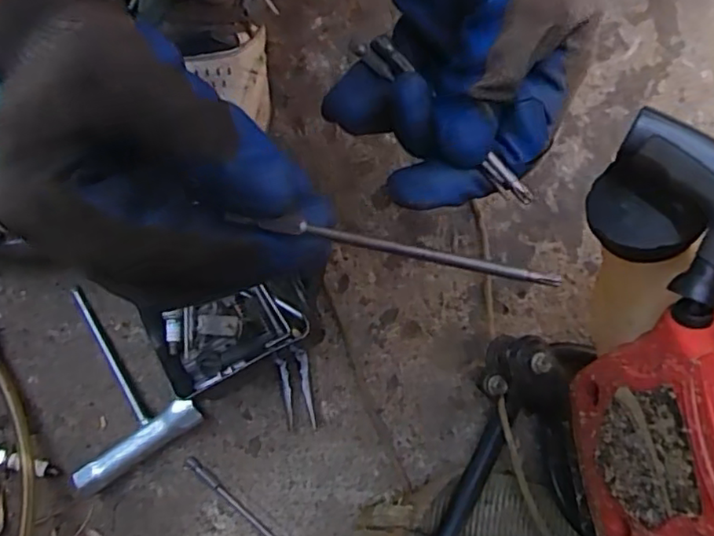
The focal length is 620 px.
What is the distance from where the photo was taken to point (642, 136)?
25.8cm

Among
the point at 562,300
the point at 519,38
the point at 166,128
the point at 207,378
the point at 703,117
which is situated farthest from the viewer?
the point at 703,117

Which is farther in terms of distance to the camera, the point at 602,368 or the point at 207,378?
the point at 207,378

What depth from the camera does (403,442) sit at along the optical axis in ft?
1.389

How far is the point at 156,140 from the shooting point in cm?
17.9

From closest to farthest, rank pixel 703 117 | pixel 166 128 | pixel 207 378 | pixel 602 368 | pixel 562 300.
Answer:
pixel 166 128 < pixel 602 368 < pixel 207 378 < pixel 562 300 < pixel 703 117

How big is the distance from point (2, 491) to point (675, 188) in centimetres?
43.5

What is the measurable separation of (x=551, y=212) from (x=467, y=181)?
0.248 meters

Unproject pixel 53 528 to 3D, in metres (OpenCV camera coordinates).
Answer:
(-0.203, 0.174, 0.399)

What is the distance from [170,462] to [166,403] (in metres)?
0.040

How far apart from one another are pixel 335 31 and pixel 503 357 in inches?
12.10

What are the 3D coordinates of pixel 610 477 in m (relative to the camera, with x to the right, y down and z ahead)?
(0.111, 0.092, 0.282)

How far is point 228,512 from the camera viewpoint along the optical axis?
1.321ft

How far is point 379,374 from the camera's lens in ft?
1.430

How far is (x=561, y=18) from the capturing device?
22.9cm

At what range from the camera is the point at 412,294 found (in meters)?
0.458

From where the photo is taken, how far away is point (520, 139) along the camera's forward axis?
0.838 feet

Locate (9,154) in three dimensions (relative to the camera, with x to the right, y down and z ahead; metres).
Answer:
(-0.109, -0.036, 0.185)

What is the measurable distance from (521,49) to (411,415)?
271 millimetres

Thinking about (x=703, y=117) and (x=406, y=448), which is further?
(x=703, y=117)

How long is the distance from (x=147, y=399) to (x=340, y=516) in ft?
0.502

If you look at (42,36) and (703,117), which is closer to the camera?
(42,36)

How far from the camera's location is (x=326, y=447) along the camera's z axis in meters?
0.415
